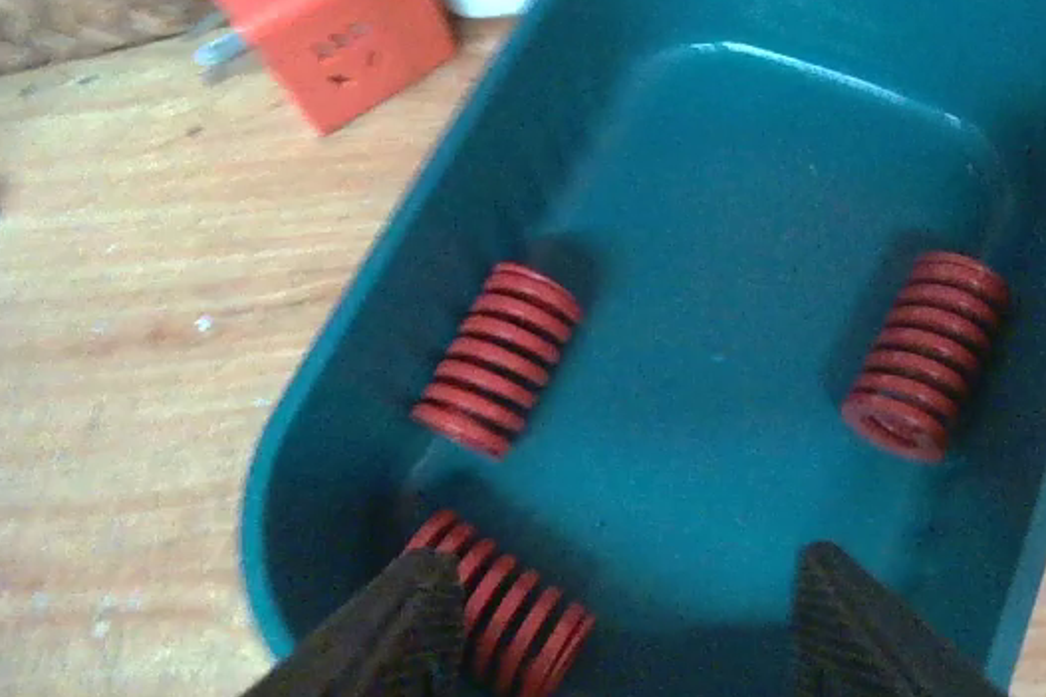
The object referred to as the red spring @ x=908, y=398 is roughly 6cm long.
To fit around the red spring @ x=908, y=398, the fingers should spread 3cm.
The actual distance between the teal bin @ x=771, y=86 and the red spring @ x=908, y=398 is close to 12cm.
